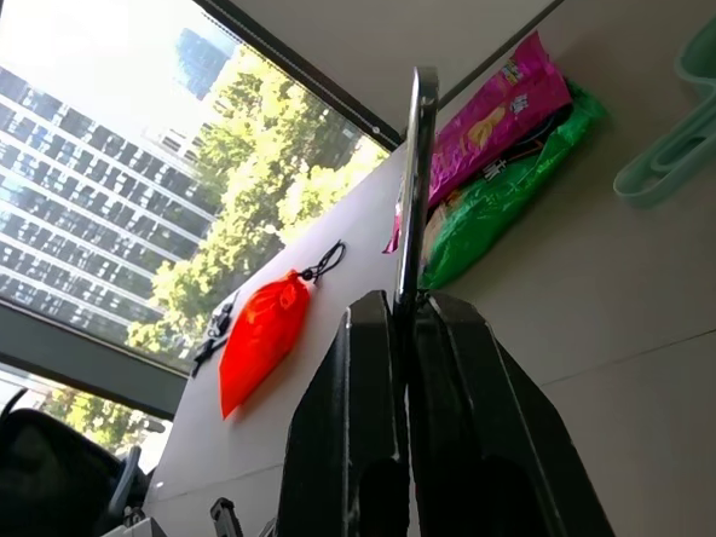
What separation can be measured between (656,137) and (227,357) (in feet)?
1.69

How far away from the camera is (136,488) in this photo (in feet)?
3.14

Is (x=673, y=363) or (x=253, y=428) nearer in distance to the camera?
(x=673, y=363)

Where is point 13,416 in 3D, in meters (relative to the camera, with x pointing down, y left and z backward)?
(0.295, 0.686, -0.947)

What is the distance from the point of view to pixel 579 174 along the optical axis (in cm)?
35.3

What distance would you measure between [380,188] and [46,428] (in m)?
0.86

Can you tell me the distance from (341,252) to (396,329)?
0.54m

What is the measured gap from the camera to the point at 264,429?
54.0 centimetres

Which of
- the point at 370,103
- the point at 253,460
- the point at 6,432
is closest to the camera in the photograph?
the point at 253,460

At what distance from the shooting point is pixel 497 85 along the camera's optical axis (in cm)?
43.8

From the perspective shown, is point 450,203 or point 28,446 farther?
point 28,446

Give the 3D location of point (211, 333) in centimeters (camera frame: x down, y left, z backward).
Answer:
(12.0, 26.4, -86.5)

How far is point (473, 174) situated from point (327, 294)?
0.25m

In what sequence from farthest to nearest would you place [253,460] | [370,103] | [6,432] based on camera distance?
[6,432]
[370,103]
[253,460]

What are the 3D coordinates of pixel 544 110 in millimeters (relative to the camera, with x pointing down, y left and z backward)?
(-116, -139, -359)

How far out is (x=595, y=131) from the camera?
36.2 cm

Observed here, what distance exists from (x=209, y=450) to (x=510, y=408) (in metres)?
0.65

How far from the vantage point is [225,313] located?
2.819ft

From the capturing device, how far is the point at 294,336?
0.59 metres

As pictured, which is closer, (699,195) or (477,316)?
(477,316)

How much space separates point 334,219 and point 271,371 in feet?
0.78

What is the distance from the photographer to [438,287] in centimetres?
40.2

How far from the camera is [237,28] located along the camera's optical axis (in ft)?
2.40
